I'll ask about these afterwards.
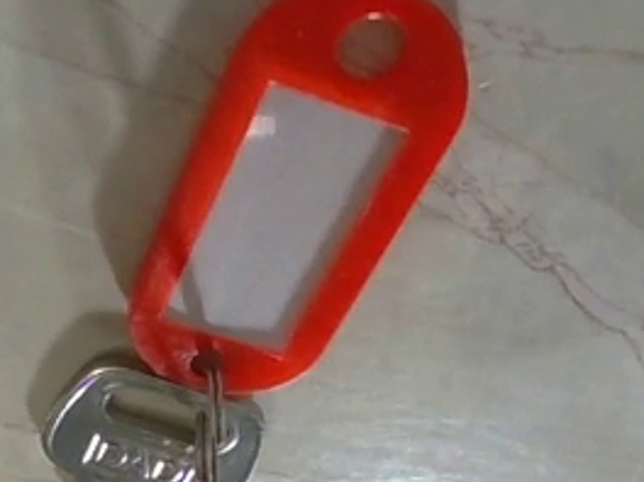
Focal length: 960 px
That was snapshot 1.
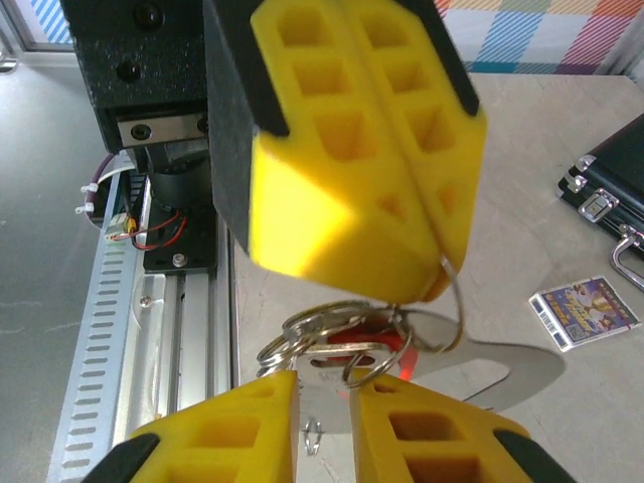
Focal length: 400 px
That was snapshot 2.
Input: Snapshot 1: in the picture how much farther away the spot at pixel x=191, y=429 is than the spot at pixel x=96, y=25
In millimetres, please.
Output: roughly 29 millimeters
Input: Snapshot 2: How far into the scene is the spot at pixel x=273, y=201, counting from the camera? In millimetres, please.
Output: roughly 69 millimeters
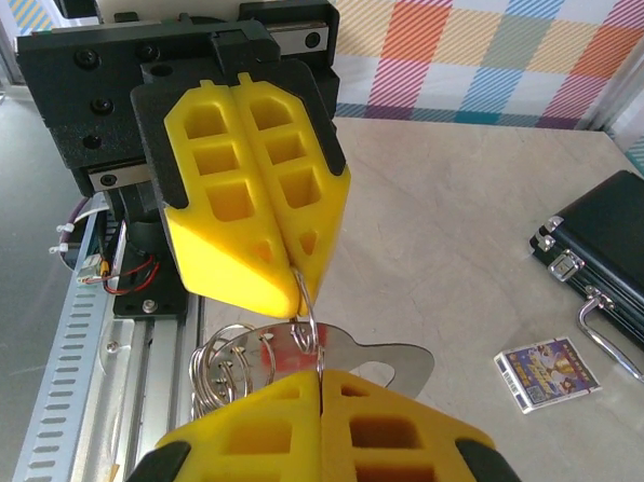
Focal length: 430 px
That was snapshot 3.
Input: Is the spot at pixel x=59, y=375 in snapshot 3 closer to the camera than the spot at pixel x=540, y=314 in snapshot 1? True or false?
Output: false
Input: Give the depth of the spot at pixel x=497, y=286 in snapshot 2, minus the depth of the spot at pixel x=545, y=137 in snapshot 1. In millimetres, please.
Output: 323 millimeters
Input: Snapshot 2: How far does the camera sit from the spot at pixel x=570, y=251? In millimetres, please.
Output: roughly 457 millimeters
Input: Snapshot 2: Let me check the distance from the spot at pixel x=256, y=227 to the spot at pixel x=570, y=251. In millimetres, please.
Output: roughly 489 millimeters
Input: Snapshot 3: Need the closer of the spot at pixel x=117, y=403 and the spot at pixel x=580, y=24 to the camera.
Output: the spot at pixel x=117, y=403
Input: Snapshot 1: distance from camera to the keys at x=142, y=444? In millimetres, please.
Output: roughly 112 millimeters
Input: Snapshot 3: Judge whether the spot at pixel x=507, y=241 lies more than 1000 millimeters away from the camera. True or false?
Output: false
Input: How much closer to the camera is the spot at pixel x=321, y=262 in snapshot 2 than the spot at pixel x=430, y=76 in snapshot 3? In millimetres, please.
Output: 642 millimeters
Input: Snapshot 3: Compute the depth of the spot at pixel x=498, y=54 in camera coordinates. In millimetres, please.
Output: roughly 701 millimeters
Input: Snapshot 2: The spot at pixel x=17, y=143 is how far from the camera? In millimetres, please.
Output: roughly 465 millimeters
